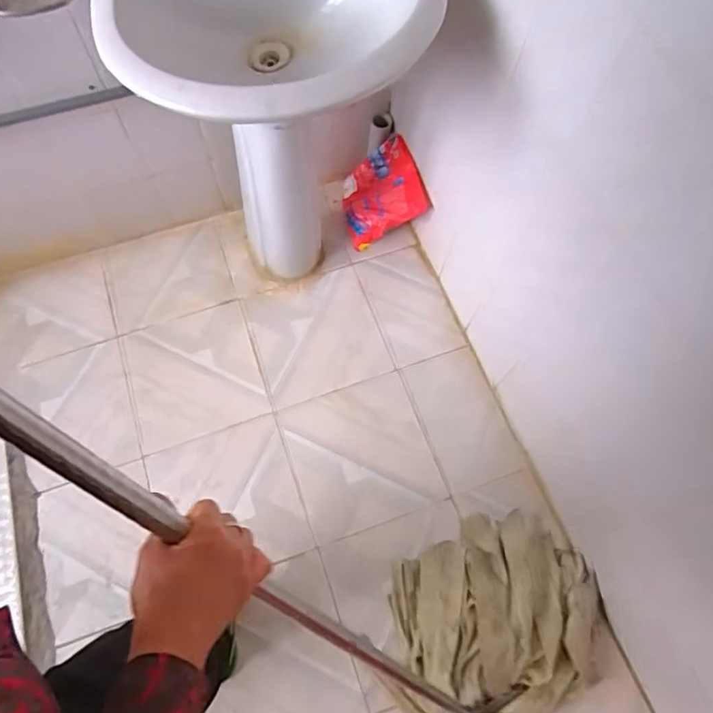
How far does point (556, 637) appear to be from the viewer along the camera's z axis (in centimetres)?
106.8

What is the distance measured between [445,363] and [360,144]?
1.941 feet

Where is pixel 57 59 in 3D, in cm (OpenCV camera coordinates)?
(-52.4, -52.0, 88.6)

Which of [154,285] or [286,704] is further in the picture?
[154,285]

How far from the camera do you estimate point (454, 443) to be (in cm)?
122.9

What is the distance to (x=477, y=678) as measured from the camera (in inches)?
40.14

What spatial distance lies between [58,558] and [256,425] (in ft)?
1.591

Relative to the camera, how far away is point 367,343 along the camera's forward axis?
1.308m

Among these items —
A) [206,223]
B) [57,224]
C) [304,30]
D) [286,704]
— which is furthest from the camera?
[206,223]

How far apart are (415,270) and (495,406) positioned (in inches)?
15.40

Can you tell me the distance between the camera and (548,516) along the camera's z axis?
3.812 ft

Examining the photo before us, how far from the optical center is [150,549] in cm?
40.4

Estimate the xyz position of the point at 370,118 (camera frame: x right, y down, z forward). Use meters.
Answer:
(0.034, -0.572, 1.263)

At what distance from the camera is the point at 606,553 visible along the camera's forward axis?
110.4 centimetres

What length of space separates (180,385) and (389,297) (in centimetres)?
54.2

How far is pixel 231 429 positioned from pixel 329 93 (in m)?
0.789

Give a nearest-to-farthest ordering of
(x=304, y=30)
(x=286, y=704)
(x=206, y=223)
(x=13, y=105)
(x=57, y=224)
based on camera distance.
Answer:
(x=304, y=30)
(x=13, y=105)
(x=286, y=704)
(x=57, y=224)
(x=206, y=223)

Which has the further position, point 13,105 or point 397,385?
point 397,385

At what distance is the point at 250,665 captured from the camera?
1.077m

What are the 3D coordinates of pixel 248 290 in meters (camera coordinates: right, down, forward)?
(-0.269, -0.166, 1.327)

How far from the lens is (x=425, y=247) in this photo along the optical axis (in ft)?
4.472

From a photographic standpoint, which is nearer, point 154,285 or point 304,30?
point 304,30

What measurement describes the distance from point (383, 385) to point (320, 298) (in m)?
0.263
